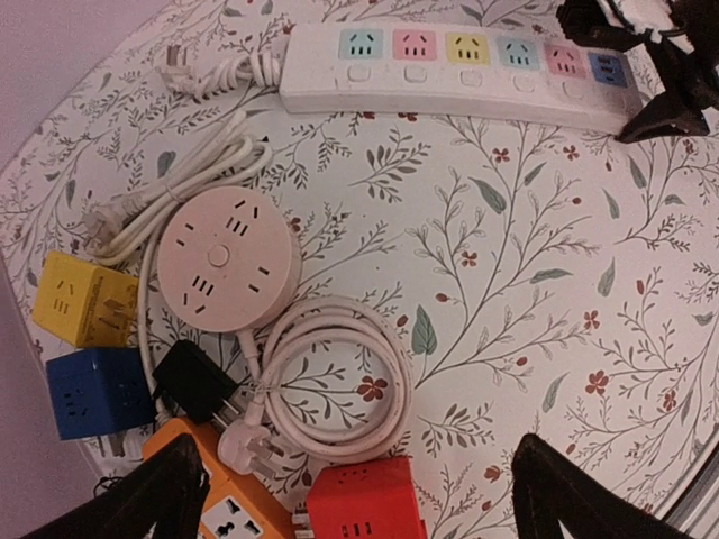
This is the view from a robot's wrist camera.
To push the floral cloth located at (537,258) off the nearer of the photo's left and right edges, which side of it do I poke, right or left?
left
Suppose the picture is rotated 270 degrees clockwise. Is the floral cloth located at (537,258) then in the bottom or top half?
top
